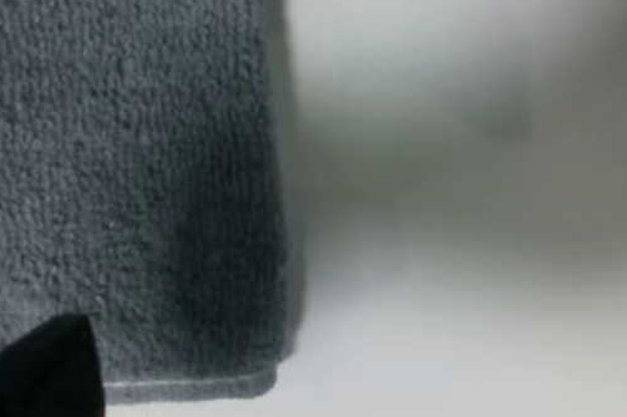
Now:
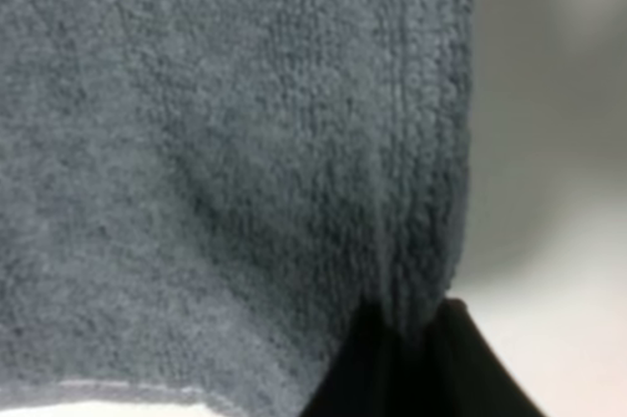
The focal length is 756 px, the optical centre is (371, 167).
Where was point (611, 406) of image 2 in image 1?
[625, 384]
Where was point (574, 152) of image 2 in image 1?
[592, 88]
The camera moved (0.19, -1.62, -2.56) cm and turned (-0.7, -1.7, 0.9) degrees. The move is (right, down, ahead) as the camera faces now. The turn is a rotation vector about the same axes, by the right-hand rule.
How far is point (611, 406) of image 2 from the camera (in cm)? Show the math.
Match in image 1: (625, 384)
Lens distortion: small
Without the rotation = (625, 384) rotated by (0.7, 1.7, -0.9) degrees = (653, 372)
Shift in x = 653 - 611 = 42 px
Pixels from centre = 653 - 371 = 282 px
Depth = (focal length * move right - pixels from centre * move ahead) / shift = (756 * 0.19 - 282 * (-2.56)) / 42 = (143.64 - (-721.92)) / 42 = 865.56 / 42 = 20.6 cm
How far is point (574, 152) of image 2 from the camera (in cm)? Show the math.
Match in image 1: (592, 88)
Lens distortion: small
Without the rotation = (592, 88) rotated by (0.7, 1.7, -0.9) degrees = (616, 74)
Shift in y = 74 - 152 = -78 px
Pixels from centre = 74 - 167 = -93 px
Depth = (focal length * move down - pixels from centre * move ahead) / shift = (756 * (-1.62) - (-93) * (-2.56)) / (-78) = (-1224.72 - 238.08) / (-78) = -1462.8 / (-78) = 18.8 cm
